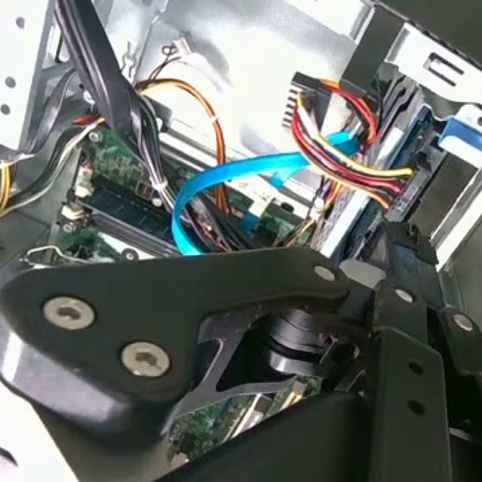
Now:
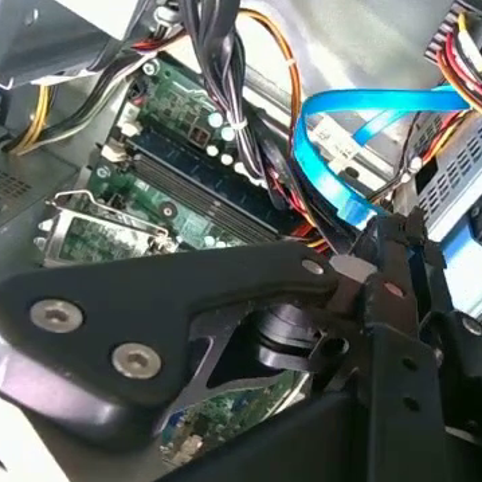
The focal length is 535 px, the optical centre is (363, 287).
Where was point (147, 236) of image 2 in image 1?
hidden
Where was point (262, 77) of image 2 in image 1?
[195, 131]
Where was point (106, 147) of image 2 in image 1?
[65, 207]
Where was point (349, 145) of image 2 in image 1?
[266, 189]
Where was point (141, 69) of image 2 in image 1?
[87, 137]
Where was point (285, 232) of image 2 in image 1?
hidden
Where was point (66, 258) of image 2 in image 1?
hidden
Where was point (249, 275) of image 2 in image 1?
on the gripper
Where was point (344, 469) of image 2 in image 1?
on the gripper
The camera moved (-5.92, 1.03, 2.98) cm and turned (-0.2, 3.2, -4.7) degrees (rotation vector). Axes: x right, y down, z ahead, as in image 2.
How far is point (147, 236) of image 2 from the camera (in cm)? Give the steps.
Match in image 1: hidden, so can't triangulate
Depth by eye ≈ 33.3 cm
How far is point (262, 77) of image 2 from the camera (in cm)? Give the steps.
Match in image 1: (195, 131)
Lens distortion: small
Without the rotation = (195, 131) rotated by (0.2, -3.2, 4.7) degrees = (175, 111)
Shift in x = 175 - 262 = -87 px
Pixels from centre = 175 - 363 = -188 px
Depth = (focal length × move right - pixels from centre × move ahead) / shift = (535 × (-5.92) - (-188) × 2.98) / (-87) = (-3167.2 - (-560.24)) / (-87) = -2606.96 / (-87) = 30.0 cm
